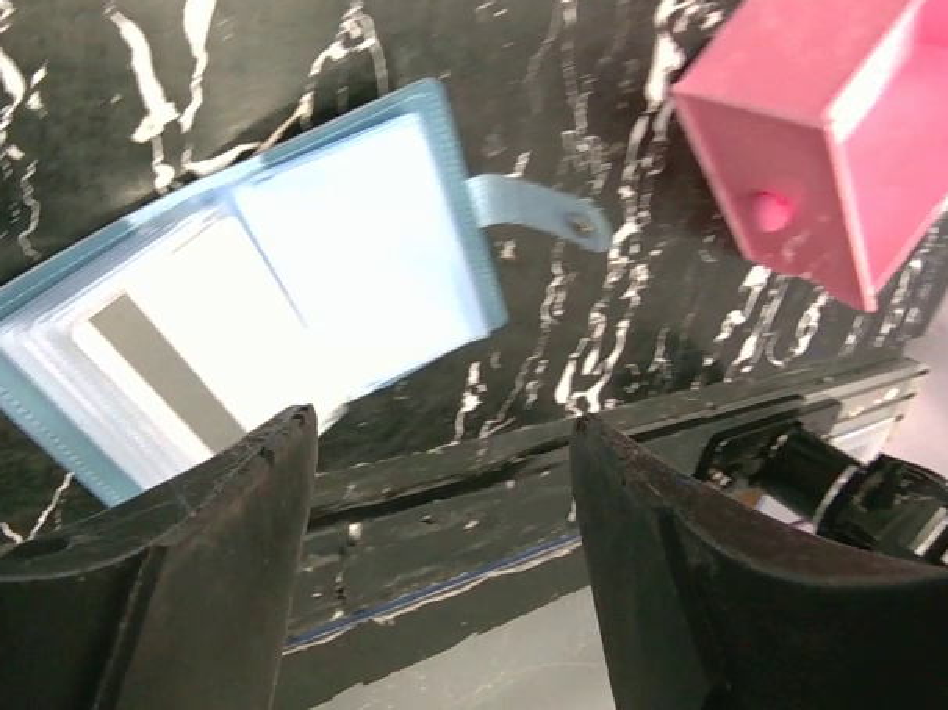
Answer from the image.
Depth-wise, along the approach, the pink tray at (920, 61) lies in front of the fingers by 0.295 m.
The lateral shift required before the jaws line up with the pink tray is 0.278 m to the right.
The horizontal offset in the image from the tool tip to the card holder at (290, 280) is 0.049 m to the left.
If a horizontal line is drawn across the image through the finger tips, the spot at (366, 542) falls below it.
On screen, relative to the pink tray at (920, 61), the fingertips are lower.
